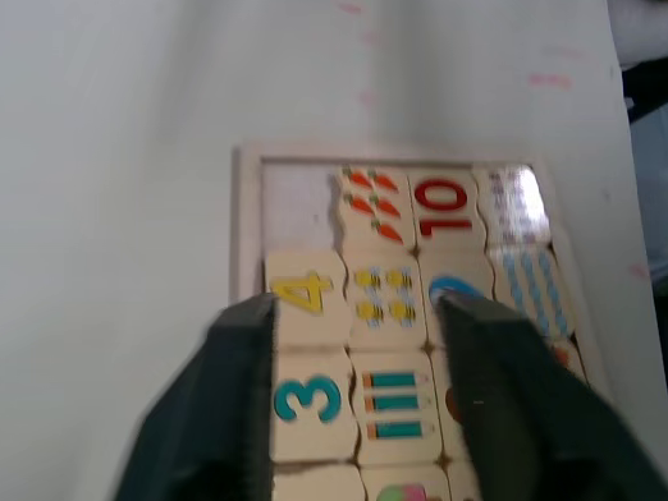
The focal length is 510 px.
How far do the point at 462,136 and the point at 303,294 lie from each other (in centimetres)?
10.2

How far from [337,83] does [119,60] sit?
0.301ft

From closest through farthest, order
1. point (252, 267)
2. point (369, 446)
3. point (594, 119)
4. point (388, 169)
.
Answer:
1. point (369, 446)
2. point (252, 267)
3. point (388, 169)
4. point (594, 119)

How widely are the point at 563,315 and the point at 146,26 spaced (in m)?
0.206

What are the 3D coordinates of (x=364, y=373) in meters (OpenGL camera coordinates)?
(0.010, -0.040, -0.165)

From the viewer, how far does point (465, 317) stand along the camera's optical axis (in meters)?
0.084

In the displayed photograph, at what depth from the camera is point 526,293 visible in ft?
0.614

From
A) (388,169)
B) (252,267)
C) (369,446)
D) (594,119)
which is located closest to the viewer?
(369,446)

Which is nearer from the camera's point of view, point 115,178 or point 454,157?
point 115,178

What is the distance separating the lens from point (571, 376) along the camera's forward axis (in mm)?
69

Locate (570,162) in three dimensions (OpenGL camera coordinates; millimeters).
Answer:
(102, 38, -222)

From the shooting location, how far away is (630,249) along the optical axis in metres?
0.209

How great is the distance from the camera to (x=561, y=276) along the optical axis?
7.64 inches

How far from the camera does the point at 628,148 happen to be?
0.756 feet

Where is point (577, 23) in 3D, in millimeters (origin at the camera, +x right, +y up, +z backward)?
(122, 114, -258)

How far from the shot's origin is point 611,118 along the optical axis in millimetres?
236

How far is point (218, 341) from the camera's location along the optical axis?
7.4 cm

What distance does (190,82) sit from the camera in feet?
0.677

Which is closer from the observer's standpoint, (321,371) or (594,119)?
(321,371)

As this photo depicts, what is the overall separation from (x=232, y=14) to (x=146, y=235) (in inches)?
4.47

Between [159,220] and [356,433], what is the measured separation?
0.329 feet

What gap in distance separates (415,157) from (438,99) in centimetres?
3.5
